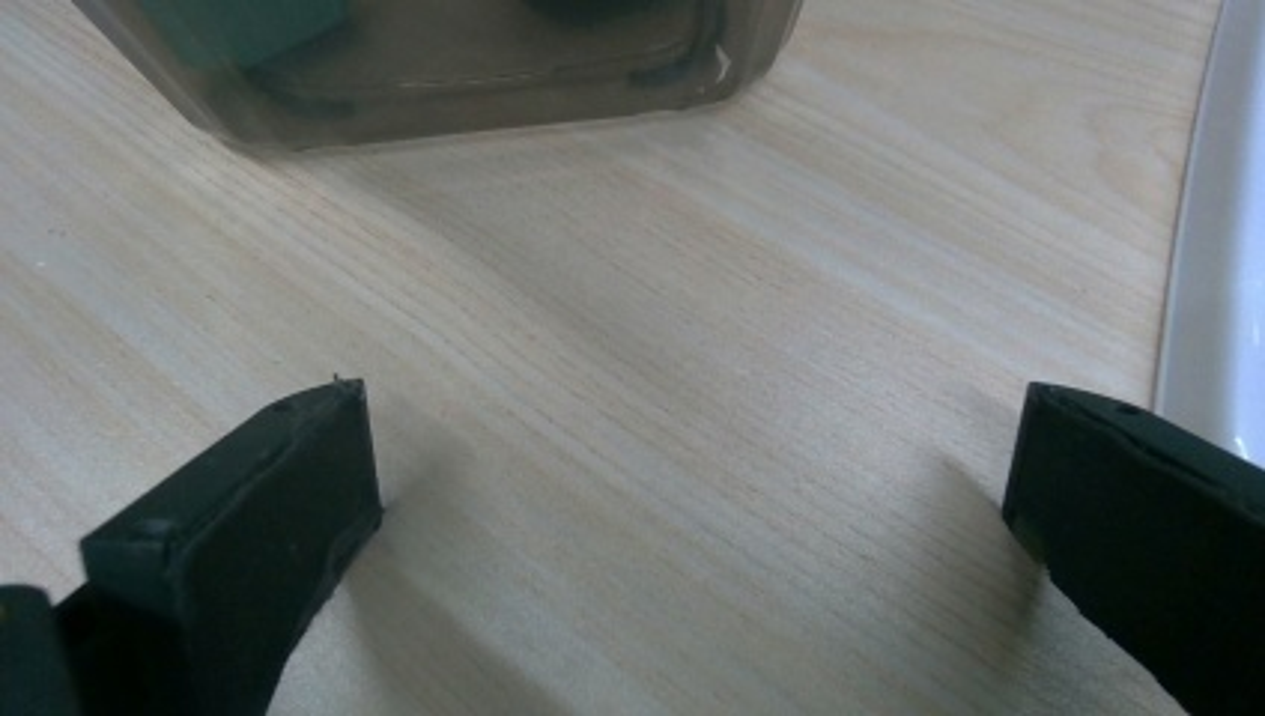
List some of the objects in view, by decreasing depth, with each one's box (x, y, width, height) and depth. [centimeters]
gray translucent plastic container: [75, 0, 725, 149], 12.6 cm
white plastic tray: [1155, 0, 110, 465], 10.7 cm

